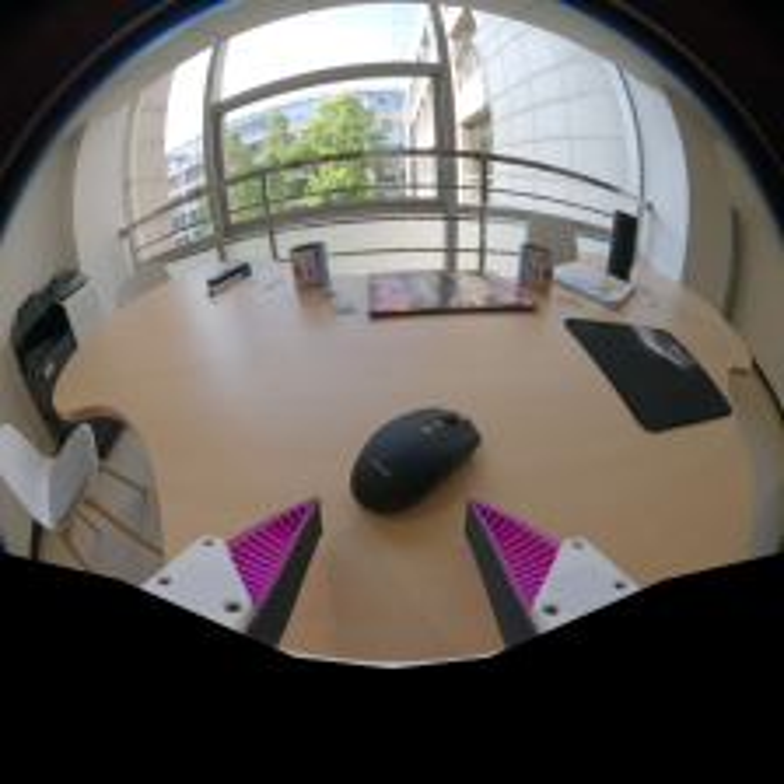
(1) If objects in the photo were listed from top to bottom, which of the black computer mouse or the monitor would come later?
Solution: the black computer mouse
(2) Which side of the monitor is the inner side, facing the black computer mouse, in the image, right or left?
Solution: left
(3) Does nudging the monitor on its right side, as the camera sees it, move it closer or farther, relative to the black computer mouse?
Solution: closer
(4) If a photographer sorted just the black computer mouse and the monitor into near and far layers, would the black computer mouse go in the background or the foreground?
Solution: the foreground
